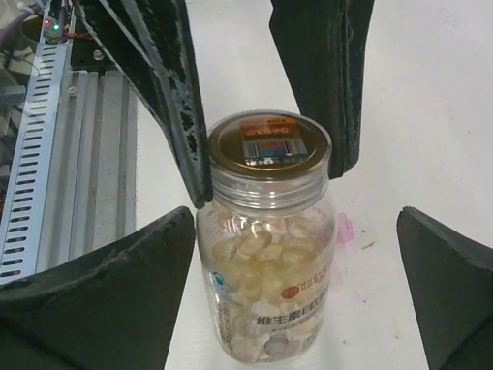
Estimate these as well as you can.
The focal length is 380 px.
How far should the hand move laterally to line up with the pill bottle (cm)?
1 left
